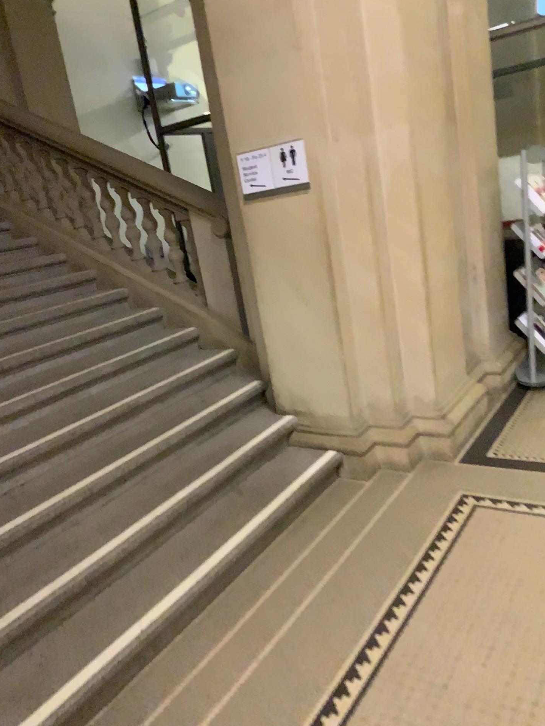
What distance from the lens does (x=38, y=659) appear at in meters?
2.09

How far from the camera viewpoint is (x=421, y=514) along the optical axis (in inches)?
114

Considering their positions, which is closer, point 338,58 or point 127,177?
point 338,58

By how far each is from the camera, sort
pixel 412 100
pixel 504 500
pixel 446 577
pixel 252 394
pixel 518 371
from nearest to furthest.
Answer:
1. pixel 446 577
2. pixel 504 500
3. pixel 412 100
4. pixel 252 394
5. pixel 518 371

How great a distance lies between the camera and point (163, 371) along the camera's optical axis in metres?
3.77

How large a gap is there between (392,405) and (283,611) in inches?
57.9

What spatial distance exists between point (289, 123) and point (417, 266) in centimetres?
101

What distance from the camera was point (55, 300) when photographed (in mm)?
4272

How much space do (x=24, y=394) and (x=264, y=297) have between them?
4.69ft

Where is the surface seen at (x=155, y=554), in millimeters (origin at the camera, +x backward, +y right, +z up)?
(-2637, -508, -831)

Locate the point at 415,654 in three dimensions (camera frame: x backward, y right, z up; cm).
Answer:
(-207, 48, -99)

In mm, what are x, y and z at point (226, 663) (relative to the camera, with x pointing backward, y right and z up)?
(-2168, -163, -1067)

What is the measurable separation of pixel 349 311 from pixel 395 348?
0.35 m

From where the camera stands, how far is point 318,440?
354 centimetres

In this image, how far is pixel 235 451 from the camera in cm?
317

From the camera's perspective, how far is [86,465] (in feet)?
9.66

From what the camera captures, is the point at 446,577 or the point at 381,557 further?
the point at 381,557

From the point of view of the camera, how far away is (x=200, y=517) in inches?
113

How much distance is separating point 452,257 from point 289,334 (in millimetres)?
1192

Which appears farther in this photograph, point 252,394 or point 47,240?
point 47,240

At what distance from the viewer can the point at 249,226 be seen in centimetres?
340

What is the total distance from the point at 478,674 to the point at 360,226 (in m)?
2.14

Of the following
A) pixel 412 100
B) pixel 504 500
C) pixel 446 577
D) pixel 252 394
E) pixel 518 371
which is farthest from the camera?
pixel 518 371
